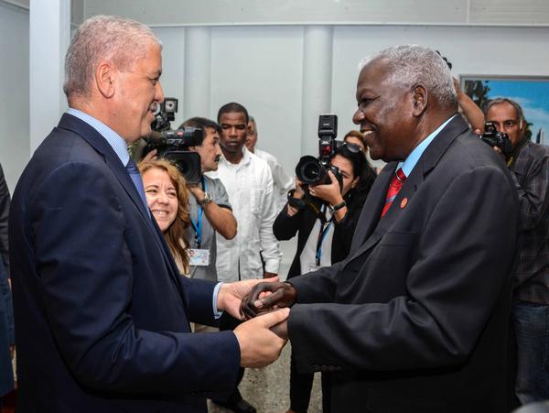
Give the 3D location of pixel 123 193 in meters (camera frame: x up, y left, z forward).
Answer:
(0.03, 0.32, 1.29)

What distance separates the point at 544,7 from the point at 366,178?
12.5 ft

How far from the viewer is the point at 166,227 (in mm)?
2756

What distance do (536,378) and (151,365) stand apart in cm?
267

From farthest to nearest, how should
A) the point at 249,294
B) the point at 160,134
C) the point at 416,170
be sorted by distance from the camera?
1. the point at 160,134
2. the point at 249,294
3. the point at 416,170

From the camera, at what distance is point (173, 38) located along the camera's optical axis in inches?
258

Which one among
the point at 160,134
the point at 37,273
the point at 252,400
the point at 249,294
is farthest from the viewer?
the point at 252,400

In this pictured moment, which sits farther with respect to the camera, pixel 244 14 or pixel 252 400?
pixel 244 14

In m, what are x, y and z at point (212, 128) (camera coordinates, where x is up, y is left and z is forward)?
(0.47, 0.37, 3.68)

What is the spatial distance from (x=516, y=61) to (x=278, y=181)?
2768mm

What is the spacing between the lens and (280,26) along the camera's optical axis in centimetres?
630

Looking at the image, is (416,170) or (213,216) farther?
(213,216)

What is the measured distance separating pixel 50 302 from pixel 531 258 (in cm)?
270

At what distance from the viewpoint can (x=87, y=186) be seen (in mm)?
1191

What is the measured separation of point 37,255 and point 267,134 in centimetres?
535

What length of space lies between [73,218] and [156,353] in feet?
1.06

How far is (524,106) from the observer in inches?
237

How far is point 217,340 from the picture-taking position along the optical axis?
52.9 inches

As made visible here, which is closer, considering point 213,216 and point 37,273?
point 37,273

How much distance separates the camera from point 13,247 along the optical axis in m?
1.33

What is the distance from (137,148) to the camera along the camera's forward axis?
3.17 meters

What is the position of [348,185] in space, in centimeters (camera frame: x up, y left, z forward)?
(12, -41, 338)

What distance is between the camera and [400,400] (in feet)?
5.08
